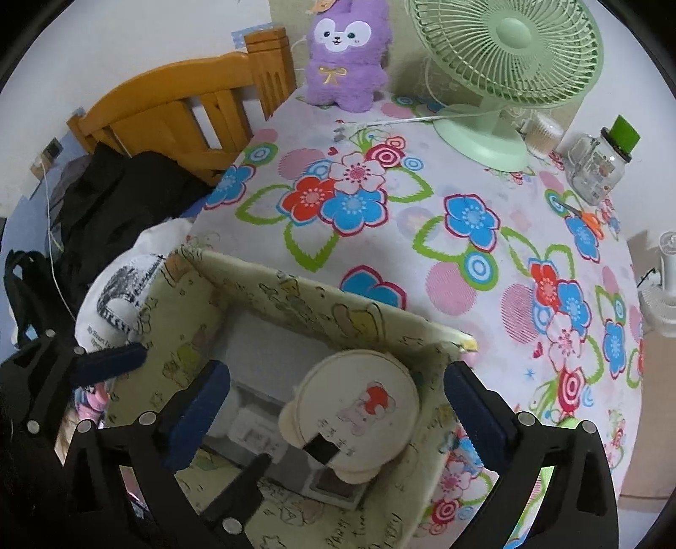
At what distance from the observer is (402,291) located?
0.24m

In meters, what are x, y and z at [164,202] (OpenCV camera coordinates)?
(-0.487, -0.246, 0.593)

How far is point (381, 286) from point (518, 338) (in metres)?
0.15

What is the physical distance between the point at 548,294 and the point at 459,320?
0.434 ft

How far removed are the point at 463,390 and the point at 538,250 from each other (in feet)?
0.89

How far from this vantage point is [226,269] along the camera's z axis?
148mm

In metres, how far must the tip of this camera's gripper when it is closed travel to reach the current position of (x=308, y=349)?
0.06

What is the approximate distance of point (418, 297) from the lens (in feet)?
0.77

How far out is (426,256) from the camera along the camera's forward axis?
0.25 m

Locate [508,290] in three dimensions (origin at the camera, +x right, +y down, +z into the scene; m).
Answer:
(0.183, 0.001, 0.231)

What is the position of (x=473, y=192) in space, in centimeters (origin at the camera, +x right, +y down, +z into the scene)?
(17.5, -12.4, 28.2)

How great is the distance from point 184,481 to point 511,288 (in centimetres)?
32.7

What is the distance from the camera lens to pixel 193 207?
26.12 inches

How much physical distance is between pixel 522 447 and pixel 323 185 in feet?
0.99

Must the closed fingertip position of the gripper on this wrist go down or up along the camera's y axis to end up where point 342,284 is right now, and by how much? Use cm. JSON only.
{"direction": "up", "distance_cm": 4.1}

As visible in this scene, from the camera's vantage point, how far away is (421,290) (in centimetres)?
23.6

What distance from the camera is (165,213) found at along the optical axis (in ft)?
1.94

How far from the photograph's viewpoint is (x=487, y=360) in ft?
0.68

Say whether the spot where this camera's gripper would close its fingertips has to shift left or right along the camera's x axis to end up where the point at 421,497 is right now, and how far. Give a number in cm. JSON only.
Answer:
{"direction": "right", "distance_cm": 4.1}

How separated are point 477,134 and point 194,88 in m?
0.59

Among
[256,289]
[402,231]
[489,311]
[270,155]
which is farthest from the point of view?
[270,155]

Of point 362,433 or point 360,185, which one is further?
point 360,185

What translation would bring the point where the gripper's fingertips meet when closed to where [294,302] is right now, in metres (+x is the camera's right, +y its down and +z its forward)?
(-0.025, -0.029, 0.022)

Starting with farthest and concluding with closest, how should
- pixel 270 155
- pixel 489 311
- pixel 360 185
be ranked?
pixel 270 155
pixel 360 185
pixel 489 311

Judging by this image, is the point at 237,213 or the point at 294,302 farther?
the point at 237,213

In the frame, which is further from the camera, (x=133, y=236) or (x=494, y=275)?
(x=133, y=236)

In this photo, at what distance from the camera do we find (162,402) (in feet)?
0.51
